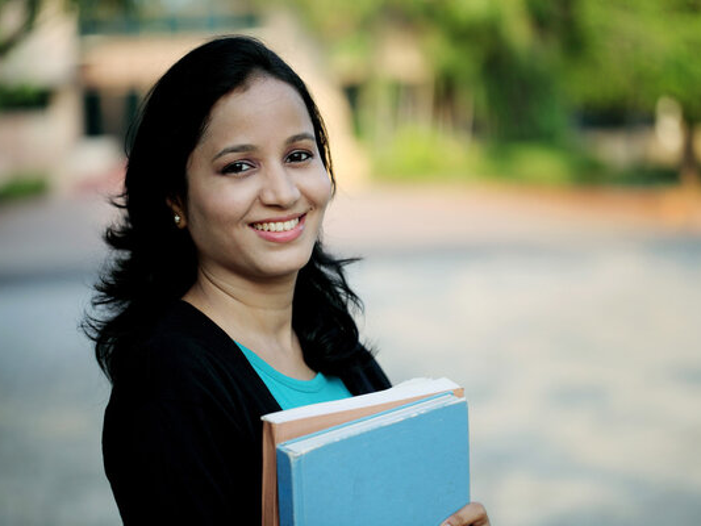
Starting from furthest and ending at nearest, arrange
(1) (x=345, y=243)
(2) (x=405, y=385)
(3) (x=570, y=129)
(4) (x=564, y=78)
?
1. (3) (x=570, y=129)
2. (4) (x=564, y=78)
3. (1) (x=345, y=243)
4. (2) (x=405, y=385)

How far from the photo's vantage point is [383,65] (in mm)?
22633

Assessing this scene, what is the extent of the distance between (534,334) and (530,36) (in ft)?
51.7

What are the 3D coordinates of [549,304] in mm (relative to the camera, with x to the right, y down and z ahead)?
(2125, 444, 8547)

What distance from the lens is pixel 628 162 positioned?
22230 millimetres

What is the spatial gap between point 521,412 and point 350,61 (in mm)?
18983

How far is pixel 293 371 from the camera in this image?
1.49 meters

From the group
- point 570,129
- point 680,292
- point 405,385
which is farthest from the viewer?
point 570,129

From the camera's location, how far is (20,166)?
22.2 m

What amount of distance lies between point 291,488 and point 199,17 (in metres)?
25.1

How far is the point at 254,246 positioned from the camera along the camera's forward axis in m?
1.37

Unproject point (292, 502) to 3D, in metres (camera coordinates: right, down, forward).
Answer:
(-0.08, 0.32, 1.06)

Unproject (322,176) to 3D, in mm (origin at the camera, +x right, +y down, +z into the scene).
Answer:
(-50, -155, 1435)

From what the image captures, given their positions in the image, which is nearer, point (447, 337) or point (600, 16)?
point (447, 337)

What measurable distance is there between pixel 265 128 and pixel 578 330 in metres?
6.62

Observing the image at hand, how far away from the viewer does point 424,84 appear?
79.0ft

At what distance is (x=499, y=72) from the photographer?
2256 centimetres

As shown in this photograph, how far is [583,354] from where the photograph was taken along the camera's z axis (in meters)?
6.72

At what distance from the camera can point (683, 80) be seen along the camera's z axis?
15.7 m

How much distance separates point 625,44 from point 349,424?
1705 centimetres

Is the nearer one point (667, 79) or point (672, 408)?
point (672, 408)

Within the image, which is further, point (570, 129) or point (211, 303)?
point (570, 129)

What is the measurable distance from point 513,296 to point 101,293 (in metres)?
7.69
